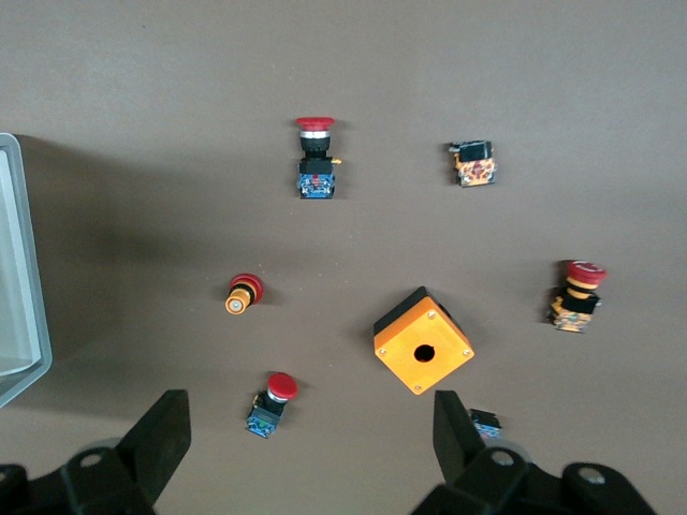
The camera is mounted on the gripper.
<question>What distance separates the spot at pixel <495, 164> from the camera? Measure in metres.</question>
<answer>Roughly 0.429 metres from the viewpoint.</answer>
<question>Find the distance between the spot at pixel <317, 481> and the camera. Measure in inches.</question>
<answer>Close to 22.4 inches.</answer>
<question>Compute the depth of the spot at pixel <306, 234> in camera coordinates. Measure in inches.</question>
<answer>It's about 18.1 inches away.</answer>
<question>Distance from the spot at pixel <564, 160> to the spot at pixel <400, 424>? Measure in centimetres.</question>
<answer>roughly 36.6 centimetres</answer>
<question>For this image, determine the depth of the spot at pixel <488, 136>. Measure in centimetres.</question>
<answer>I'd say 42.1 centimetres.</answer>
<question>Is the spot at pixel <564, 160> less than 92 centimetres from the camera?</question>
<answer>yes</answer>
